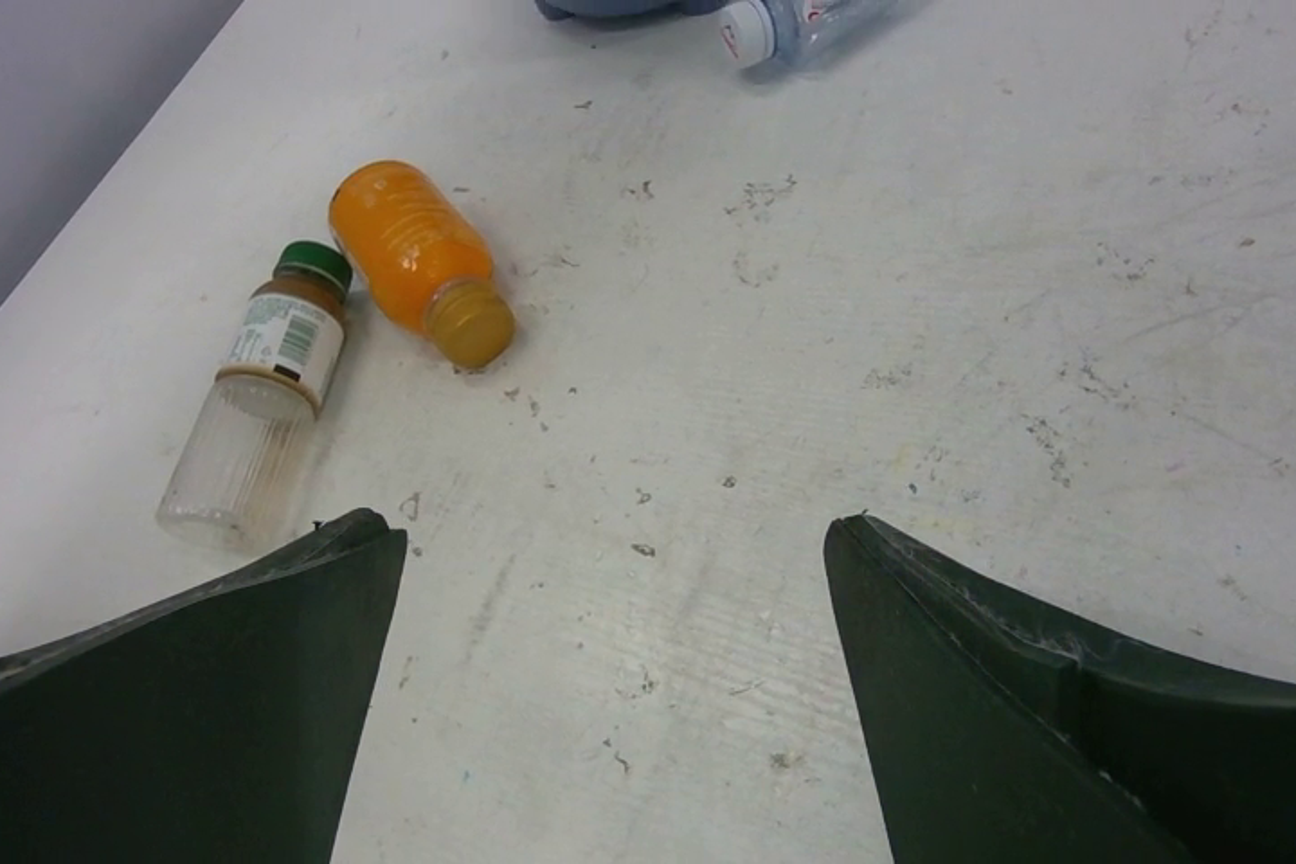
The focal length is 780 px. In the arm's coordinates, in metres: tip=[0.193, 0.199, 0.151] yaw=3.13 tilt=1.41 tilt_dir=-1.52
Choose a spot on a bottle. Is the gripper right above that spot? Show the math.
Bottle: at (416, 251)
Going straight down, the gripper lands at: (765, 691)
Offset right in the picture ~ -0.141 m
Offset up in the picture ~ 0.205 m
Picture right, in the arm's axes = (cos(yaw), sin(yaw)) = (cos(3.13), sin(3.13)) = (-1.000, 0.012)
Picture up, in the arm's axes = (-sin(yaw), cos(yaw)) = (-0.012, -1.000)
Move = offset right * picture right + offset up * picture up = -0.141 * (-1.000, 0.012) + 0.205 * (-0.012, -1.000) = (0.139, -0.207) m
New position = tip + move = (0.193, 0.199) + (0.139, -0.207) = (0.332, -0.008) m
Length of the move = sqrt(0.139**2 + (-0.207)**2) = 0.249 m
Lined up (within 0.02 m)? 0.249 >= 0.02, so no
